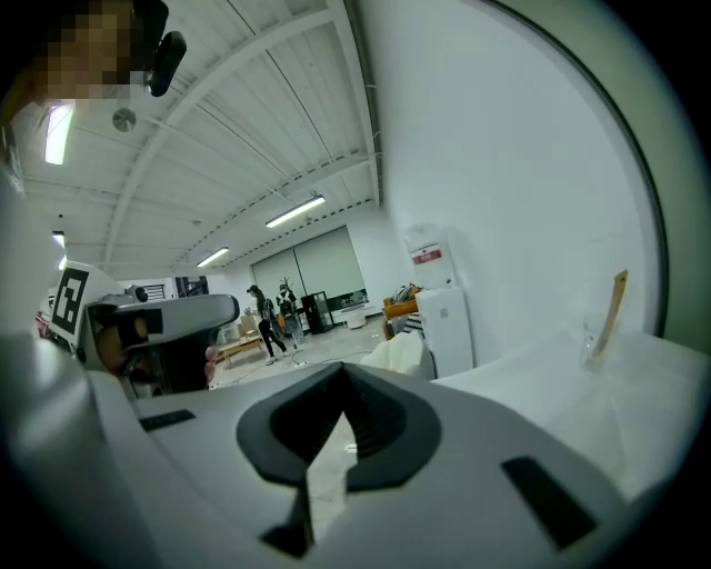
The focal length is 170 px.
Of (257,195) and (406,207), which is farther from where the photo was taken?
(257,195)

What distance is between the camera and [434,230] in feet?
3.451

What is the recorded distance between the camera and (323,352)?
2802 millimetres

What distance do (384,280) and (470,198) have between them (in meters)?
3.416

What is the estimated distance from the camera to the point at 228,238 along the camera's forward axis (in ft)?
10.431

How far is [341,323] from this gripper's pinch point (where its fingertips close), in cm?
425.9

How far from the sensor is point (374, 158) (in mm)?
2071

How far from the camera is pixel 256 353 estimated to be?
3.489m

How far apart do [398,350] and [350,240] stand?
3.133 metres

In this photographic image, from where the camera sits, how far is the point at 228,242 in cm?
336.8

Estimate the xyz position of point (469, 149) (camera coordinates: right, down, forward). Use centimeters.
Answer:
(47.9, -53.1, 48.1)

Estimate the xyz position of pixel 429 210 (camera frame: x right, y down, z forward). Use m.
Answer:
(0.634, -0.569, 1.205)

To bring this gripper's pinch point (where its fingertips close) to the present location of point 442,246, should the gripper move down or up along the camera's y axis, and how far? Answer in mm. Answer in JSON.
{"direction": "up", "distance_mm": 293}

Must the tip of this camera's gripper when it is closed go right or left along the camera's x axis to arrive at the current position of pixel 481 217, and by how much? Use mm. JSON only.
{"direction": "right", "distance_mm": 583}

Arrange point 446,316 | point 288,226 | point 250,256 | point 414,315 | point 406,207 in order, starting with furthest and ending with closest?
point 250,256, point 288,226, point 406,207, point 414,315, point 446,316

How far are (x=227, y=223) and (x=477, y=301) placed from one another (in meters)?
3.682

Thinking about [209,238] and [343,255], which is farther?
[343,255]

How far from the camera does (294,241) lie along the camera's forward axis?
13.693 ft

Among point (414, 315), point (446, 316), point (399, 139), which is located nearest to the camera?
point (446, 316)

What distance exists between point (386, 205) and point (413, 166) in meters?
2.416

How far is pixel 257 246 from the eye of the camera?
4.352m

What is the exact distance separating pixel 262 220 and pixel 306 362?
2.849 metres

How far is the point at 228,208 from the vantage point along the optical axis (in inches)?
90.08

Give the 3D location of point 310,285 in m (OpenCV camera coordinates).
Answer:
(-1.009, 0.080, 4.245)

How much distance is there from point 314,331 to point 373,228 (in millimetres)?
3037

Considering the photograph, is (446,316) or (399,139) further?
(399,139)

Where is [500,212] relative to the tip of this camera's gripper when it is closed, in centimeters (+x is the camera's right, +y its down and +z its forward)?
(56.2, -30.8, 36.2)
